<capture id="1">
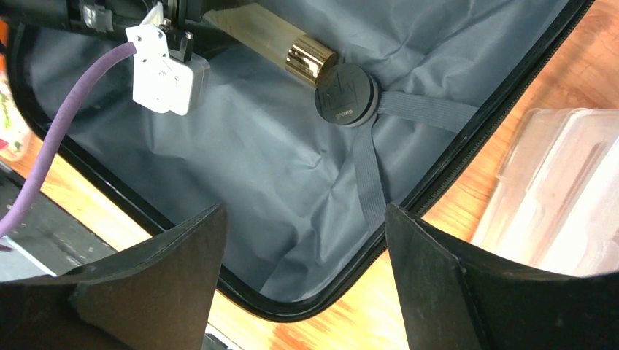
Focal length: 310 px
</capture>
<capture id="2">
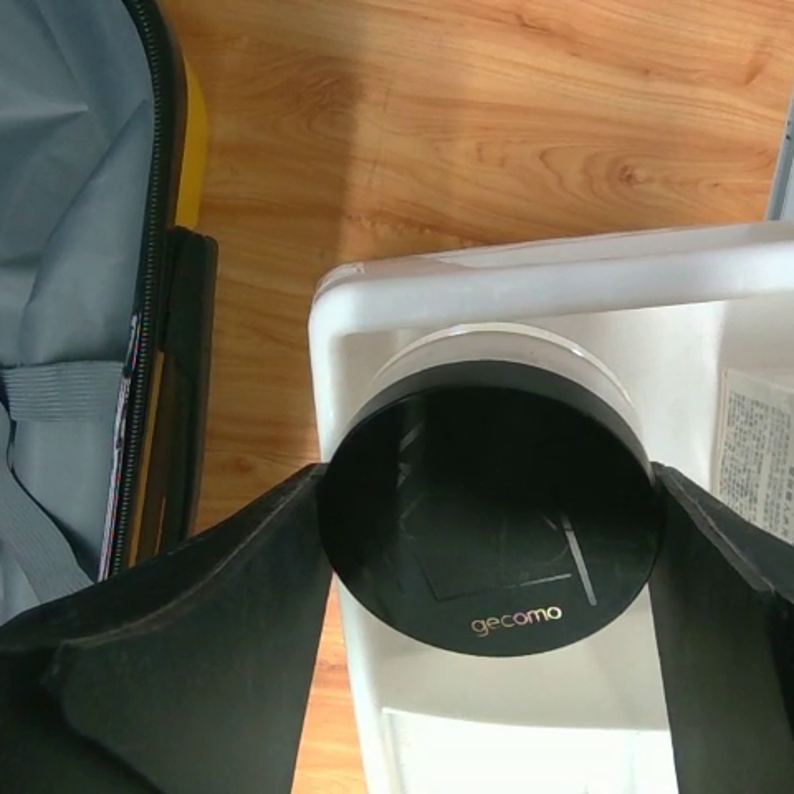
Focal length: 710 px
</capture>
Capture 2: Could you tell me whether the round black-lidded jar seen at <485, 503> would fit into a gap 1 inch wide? nope
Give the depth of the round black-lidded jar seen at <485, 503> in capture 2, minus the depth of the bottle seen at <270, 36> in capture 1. -7.9 inches
